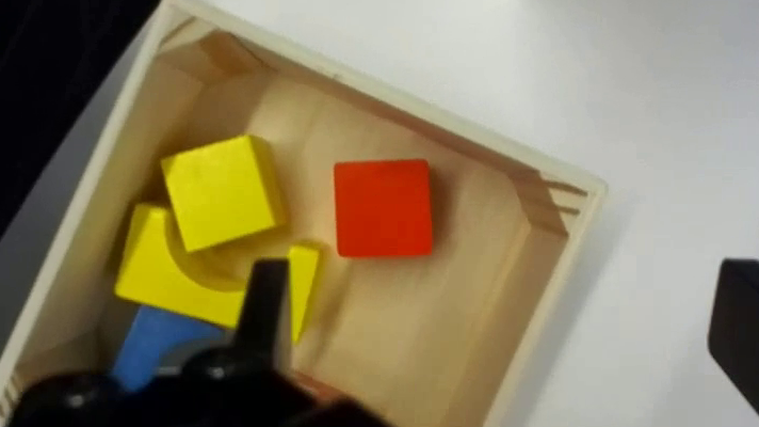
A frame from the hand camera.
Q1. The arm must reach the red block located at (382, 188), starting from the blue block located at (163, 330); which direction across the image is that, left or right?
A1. Right.

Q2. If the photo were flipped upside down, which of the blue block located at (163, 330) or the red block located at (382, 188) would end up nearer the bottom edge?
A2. The red block.

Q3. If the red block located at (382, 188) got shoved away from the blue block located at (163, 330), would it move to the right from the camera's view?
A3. Yes.

